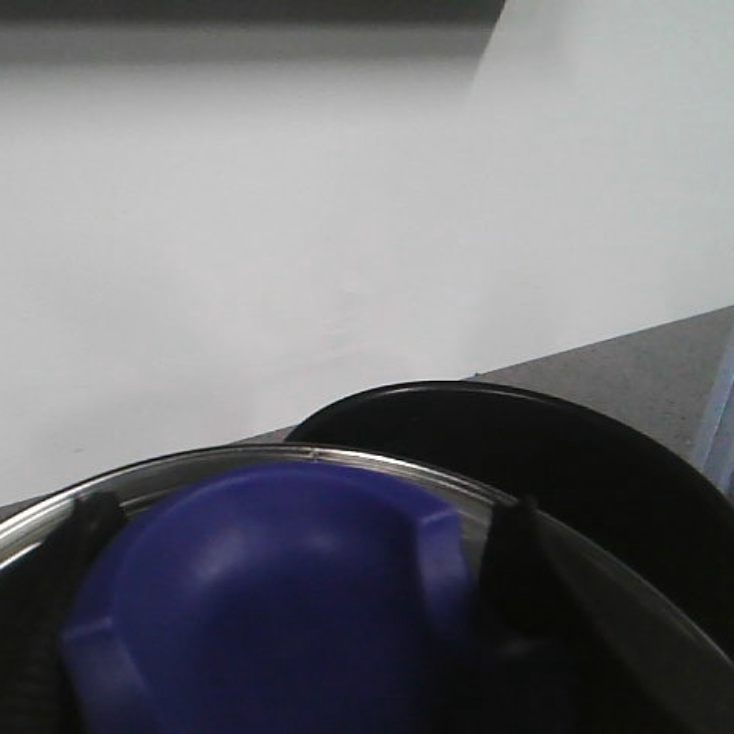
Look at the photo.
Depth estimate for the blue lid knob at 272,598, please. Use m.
0.097

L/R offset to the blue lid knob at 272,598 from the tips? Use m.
left: 0.005

